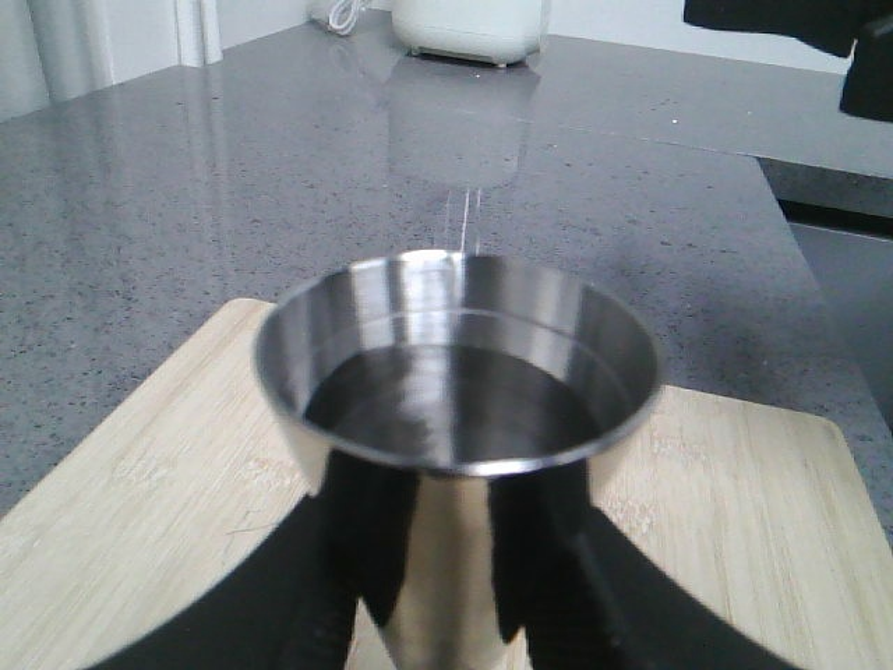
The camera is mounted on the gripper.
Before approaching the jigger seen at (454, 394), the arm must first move 1 mm to the right and 22 mm up.
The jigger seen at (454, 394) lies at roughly 106 mm from the camera.
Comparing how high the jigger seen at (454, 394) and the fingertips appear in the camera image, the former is higher.
